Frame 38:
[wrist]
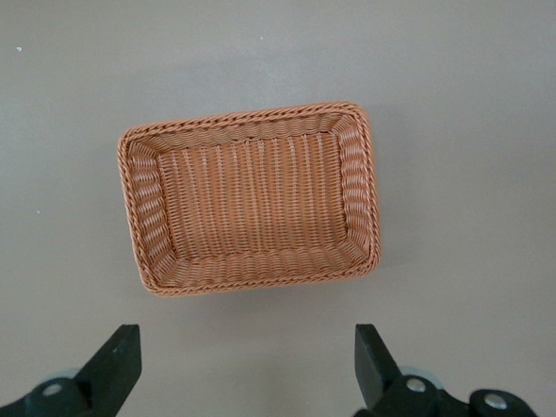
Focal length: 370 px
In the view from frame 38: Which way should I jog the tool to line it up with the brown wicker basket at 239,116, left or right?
left

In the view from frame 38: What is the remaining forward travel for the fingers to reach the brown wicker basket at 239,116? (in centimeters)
33.6

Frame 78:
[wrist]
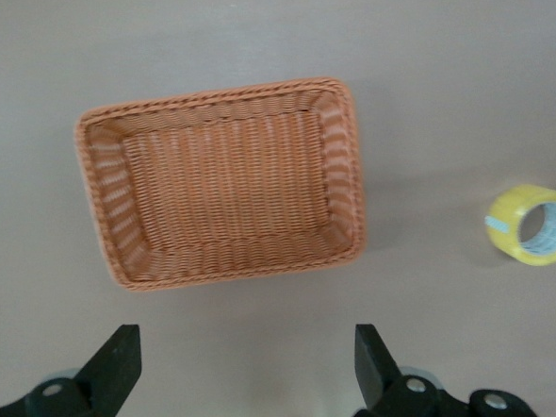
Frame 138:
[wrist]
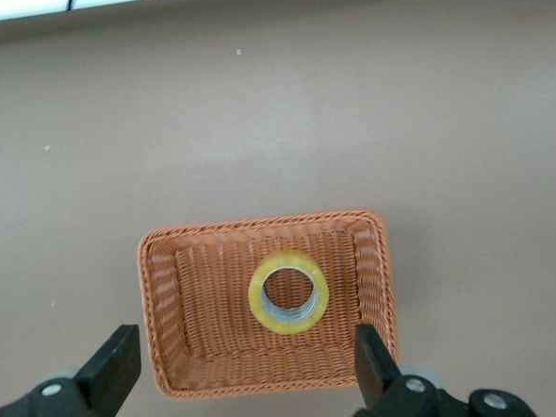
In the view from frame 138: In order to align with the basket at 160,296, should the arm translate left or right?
left

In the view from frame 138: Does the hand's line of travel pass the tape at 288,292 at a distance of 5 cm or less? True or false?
False

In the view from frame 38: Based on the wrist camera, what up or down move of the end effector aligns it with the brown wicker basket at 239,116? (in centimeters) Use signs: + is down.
-13.7

